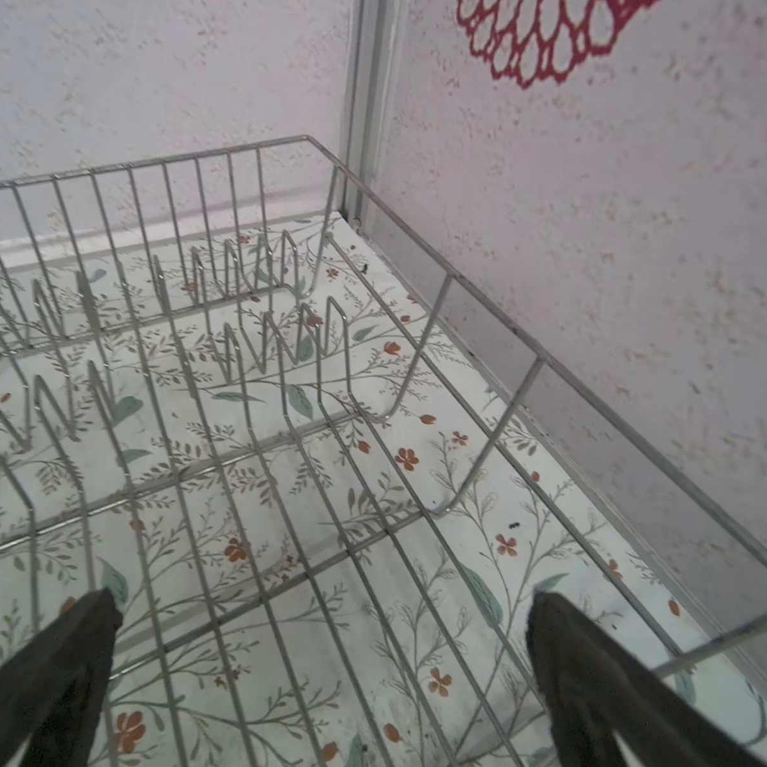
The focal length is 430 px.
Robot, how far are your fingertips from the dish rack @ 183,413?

9.8 inches

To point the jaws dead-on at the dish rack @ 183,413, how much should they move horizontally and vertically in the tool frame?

left by 4.0 inches and down by 3.2 inches

